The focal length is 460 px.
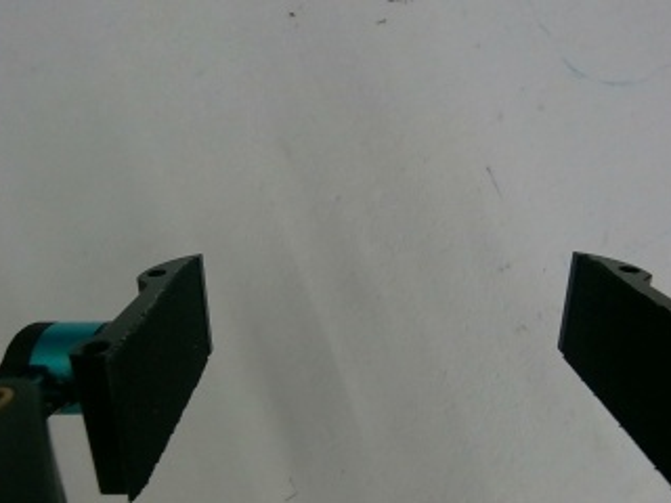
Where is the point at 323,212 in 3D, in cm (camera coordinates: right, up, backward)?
(-0.5, 1.6, -19.4)

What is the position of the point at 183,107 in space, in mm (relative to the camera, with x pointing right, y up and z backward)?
(-64, 61, -192)

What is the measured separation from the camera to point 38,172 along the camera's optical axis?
0.592ft

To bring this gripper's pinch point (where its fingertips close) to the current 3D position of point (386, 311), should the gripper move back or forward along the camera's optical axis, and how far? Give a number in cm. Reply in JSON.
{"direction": "forward", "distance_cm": 7.9}

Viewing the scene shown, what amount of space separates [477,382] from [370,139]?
0.114m

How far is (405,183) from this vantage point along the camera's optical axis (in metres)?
0.201

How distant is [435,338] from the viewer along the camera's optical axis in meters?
0.192

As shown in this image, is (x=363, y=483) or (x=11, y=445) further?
(x=363, y=483)

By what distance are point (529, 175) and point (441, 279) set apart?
0.066m

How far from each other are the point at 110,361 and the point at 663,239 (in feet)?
0.795

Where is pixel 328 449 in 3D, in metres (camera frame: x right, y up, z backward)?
(-0.003, -0.078, -0.180)

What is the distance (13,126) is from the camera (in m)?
0.182

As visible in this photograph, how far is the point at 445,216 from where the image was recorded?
0.660ft

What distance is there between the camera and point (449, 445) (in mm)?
186

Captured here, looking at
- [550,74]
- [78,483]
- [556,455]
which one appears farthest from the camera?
[550,74]

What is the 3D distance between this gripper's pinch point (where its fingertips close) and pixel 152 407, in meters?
0.058

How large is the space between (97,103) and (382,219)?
128 mm

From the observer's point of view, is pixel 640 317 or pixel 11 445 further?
pixel 640 317

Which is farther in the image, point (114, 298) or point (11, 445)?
point (114, 298)

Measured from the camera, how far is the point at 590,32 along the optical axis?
0.226 metres

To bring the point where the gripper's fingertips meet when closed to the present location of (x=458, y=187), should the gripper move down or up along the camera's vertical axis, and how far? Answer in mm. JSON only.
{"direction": "up", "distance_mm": 35}

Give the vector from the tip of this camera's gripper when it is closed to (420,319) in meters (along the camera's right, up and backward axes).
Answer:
(0.027, -0.022, -0.080)

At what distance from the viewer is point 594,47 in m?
0.225

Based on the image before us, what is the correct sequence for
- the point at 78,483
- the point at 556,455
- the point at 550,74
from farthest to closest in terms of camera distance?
1. the point at 550,74
2. the point at 556,455
3. the point at 78,483

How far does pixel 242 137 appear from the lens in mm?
194

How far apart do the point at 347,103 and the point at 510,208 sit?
88mm

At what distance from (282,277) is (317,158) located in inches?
2.12
